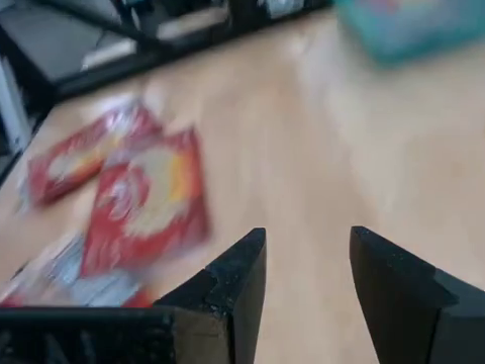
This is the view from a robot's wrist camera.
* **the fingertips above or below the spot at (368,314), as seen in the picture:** Above
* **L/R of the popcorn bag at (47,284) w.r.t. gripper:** Left
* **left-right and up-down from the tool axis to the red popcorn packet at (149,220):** 12 cm to the left, 7 cm down
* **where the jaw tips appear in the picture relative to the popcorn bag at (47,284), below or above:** Above
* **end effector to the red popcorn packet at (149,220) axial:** 15 cm
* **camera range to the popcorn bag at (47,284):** 26 cm
